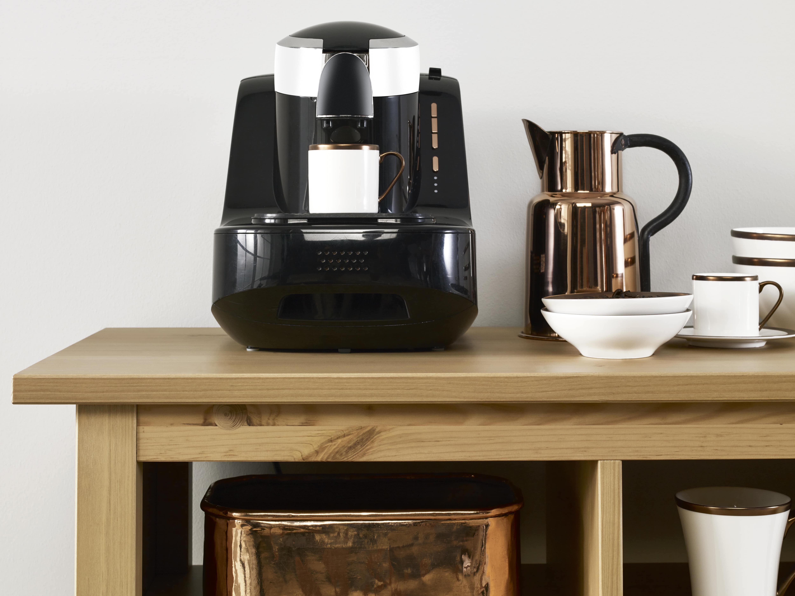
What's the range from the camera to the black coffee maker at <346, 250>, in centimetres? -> 93.7 cm
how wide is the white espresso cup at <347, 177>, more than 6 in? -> no
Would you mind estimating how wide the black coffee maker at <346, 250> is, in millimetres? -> 219 mm
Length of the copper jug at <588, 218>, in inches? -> 8.4 in
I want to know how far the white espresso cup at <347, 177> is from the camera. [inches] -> 38.6 in
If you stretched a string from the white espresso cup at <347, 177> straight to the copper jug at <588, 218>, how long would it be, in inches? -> 9.8 in
